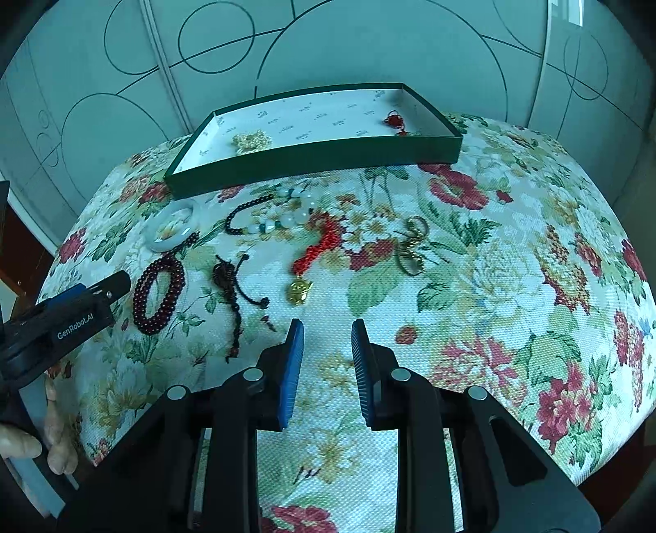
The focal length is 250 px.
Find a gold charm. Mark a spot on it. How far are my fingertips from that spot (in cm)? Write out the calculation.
Where the fingertips would meet: at (330, 334), depth ≈ 12.9 cm
Gold charm: at (299, 287), depth ≈ 16.7 cm
Forward = object depth − fingertip depth = 16.7 − 12.9 = 3.8 cm
Right of the fingertips ≈ -2.0 cm
Down from the fingertips ≈ -2.1 cm
Straight-line distance = √(forward² + right² + down²) = √(3.8² + (-2.0)² + (-2.1)²) = 4.8 cm
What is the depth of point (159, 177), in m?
0.303
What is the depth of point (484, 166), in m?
0.239
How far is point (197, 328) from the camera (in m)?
0.162
